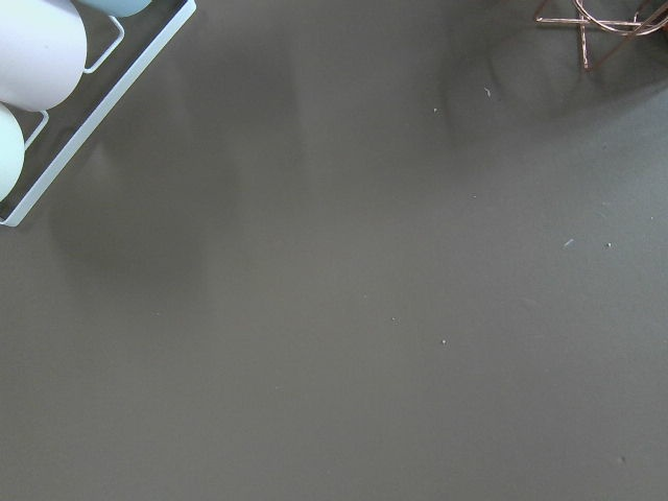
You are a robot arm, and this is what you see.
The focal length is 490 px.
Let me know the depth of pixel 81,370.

35.8 centimeters or so.

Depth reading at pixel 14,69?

26.5 centimeters, roughly.

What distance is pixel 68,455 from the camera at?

Pixel 68,455 sits about 35.1 centimeters away.

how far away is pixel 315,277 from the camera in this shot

37.2 centimeters.

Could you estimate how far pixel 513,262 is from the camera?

Looks like 38.0 centimeters.

